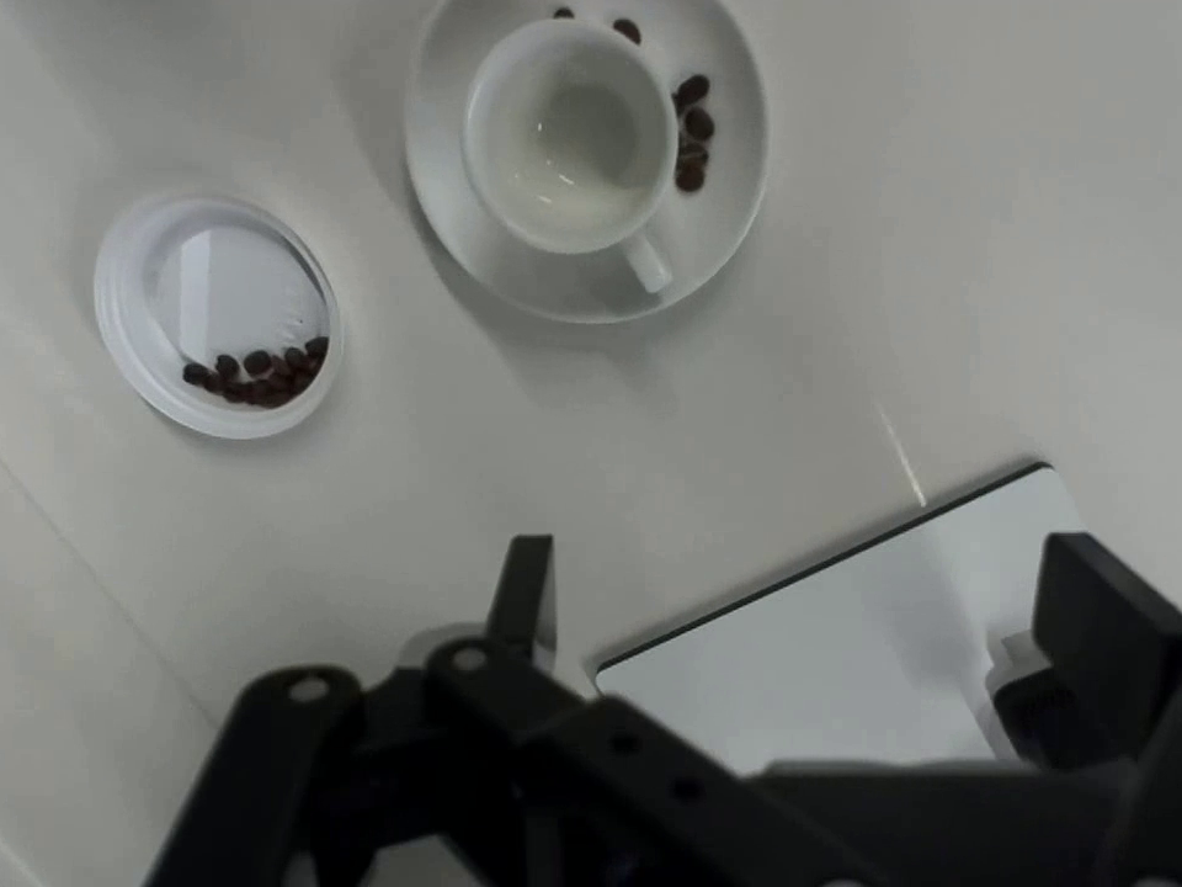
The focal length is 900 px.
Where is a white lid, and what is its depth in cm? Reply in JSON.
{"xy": [212, 287], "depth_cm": 34.1}
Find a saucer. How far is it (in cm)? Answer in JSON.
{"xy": [568, 287], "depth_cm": 30.8}
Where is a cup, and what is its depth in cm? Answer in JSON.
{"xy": [568, 133], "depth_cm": 29.6}
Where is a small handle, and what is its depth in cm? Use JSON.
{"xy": [644, 256], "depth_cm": 30.7}
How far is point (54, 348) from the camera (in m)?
0.360
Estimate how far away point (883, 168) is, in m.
0.301
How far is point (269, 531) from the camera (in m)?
0.380
